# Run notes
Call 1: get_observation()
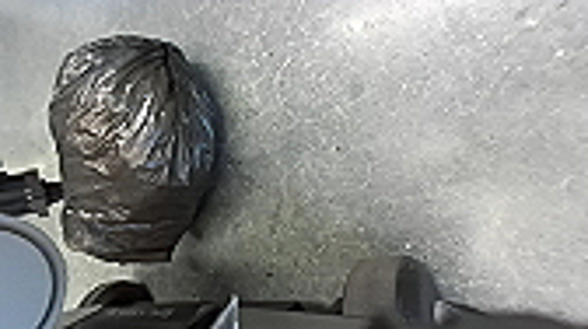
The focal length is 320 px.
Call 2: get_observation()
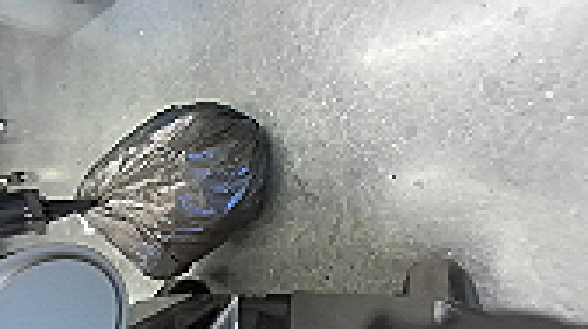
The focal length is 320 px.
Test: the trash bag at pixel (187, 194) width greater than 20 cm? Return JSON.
{"result": true}
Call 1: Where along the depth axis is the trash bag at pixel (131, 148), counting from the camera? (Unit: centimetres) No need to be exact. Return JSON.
{"result_cm": 40}
